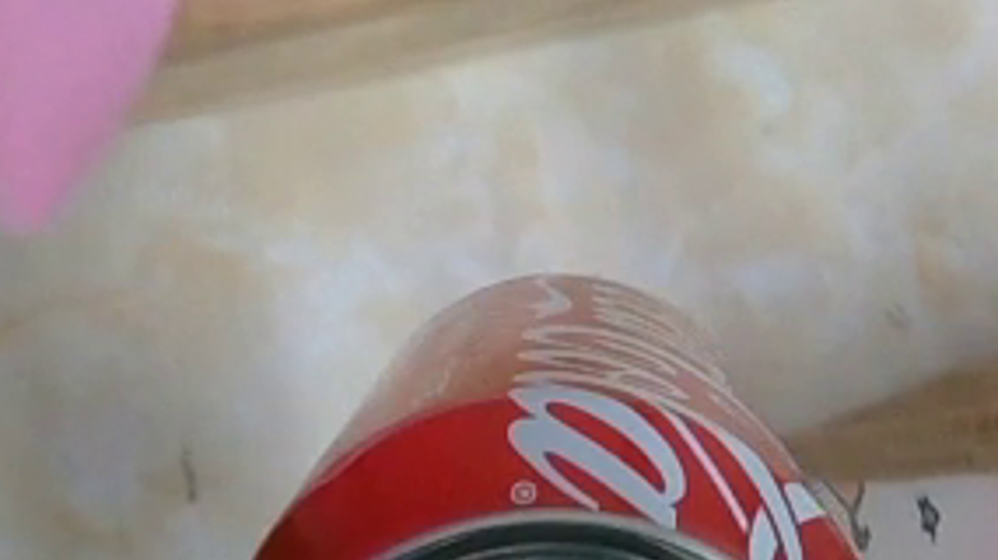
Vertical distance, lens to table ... 35.3 cm.
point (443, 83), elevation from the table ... 0.0 cm.
